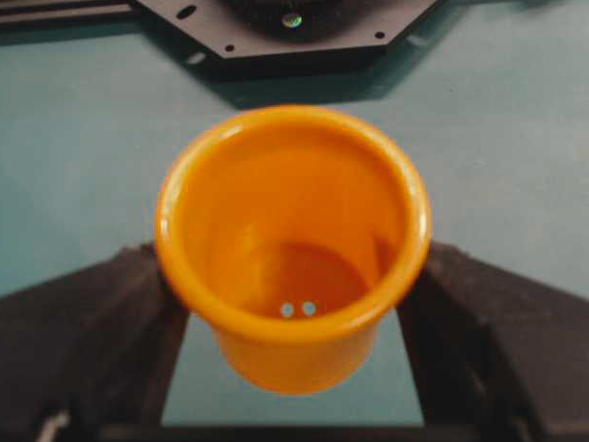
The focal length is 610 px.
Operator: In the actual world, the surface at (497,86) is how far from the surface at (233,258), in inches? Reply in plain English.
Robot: The surface at (497,86) and the surface at (233,258) are 8.6 inches apart.
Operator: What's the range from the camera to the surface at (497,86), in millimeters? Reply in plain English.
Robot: In this image, the depth of the surface at (497,86) is roughly 319 millimeters.
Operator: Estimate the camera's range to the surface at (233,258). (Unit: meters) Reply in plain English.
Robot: The range from the camera to the surface at (233,258) is 0.157 meters.
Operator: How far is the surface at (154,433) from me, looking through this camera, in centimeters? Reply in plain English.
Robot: From the viewpoint of this photo, the surface at (154,433) is 7.7 centimeters away.
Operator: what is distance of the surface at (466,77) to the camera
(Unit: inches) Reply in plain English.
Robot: From where the picture was taken, the surface at (466,77) is about 12.8 inches away.
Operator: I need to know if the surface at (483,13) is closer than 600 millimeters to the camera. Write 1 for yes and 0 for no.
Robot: 1
